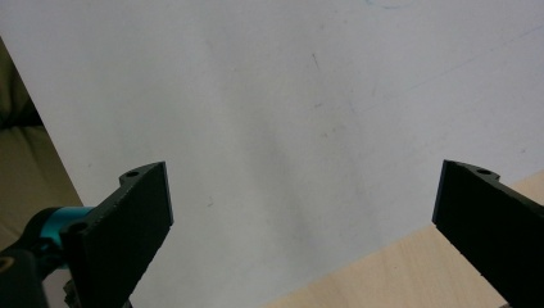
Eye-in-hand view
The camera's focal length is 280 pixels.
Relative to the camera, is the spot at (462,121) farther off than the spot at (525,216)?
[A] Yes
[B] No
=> A
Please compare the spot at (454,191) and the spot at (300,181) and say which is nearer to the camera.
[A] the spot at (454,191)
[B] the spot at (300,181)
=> A
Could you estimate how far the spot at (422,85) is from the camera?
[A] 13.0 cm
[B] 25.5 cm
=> B
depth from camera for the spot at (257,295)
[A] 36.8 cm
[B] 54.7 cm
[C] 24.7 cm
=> C
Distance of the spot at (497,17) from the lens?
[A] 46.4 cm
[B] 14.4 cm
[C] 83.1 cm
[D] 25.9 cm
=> D
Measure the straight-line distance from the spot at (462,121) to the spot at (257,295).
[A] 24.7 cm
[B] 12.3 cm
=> A
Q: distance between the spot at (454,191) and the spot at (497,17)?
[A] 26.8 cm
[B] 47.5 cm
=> A
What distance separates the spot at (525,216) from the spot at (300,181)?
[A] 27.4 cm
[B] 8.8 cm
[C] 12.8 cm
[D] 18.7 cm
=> D
